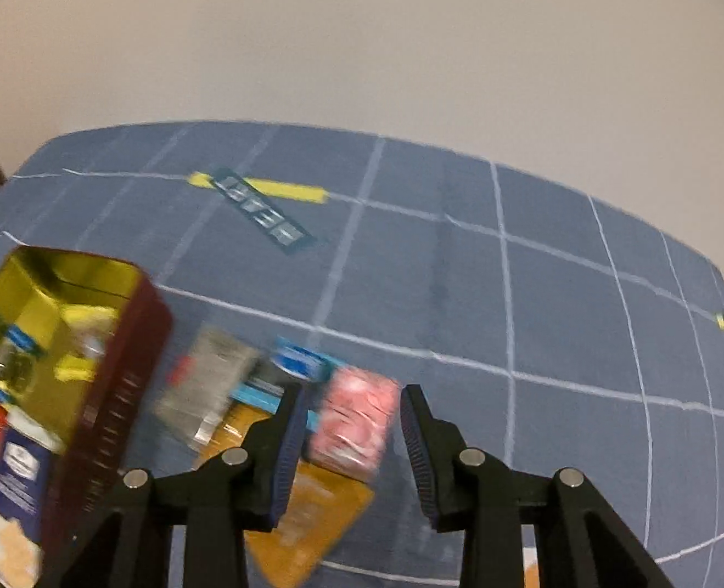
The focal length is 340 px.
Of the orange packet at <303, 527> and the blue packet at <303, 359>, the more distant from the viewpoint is the blue packet.
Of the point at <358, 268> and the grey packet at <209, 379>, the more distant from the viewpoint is the point at <358, 268>.
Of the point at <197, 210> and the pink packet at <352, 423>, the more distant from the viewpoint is the point at <197, 210>.
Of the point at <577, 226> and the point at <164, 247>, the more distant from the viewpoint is the point at <577, 226>.
